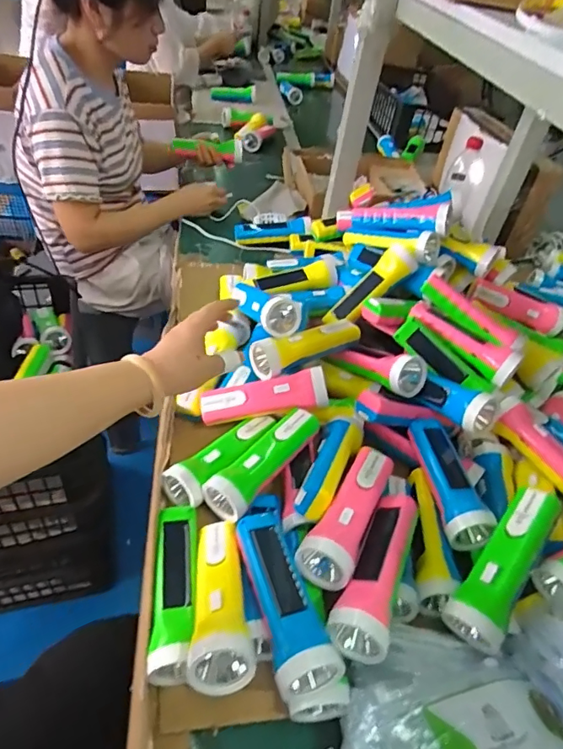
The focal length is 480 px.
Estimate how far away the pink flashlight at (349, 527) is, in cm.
50.3
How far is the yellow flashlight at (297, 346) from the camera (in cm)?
67.5
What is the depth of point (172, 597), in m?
0.451
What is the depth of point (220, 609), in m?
0.424
